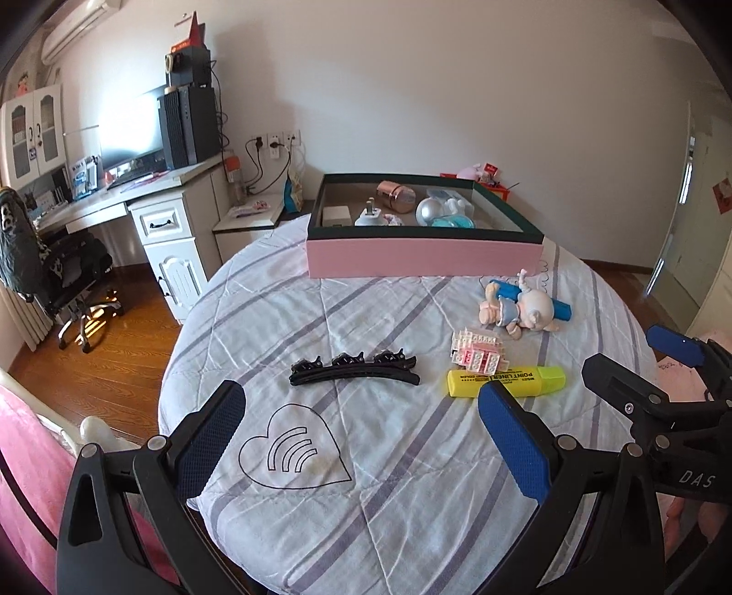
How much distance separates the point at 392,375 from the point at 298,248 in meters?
0.223

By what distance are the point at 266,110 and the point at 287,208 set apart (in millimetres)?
546

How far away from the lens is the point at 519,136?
1.216 meters

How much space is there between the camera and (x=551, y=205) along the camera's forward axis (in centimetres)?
147.1

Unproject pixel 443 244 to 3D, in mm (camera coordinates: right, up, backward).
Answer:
(89, 60, -287)

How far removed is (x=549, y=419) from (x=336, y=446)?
6.13 inches

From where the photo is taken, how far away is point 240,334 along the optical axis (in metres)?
0.231

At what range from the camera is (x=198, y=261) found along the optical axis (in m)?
1.025

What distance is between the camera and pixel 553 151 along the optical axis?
1247 millimetres

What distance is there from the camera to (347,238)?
281mm

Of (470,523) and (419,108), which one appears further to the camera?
(419,108)

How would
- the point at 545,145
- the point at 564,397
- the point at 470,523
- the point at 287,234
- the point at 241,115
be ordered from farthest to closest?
the point at 545,145
the point at 241,115
the point at 287,234
the point at 564,397
the point at 470,523

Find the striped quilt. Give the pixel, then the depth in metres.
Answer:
(366, 503), 0.128 metres

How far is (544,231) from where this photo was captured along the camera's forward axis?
62.68 inches

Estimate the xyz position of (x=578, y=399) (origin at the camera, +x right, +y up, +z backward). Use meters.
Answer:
(0.180, -0.081, -0.170)

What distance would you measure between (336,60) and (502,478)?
5.046ft

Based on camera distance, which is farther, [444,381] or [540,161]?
[540,161]

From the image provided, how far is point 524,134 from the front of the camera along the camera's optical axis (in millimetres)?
1205

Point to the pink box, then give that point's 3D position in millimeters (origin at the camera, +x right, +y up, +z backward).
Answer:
[425,258], at (71, 47, -297)

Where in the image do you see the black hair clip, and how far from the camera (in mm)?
(354,368), 200 mm
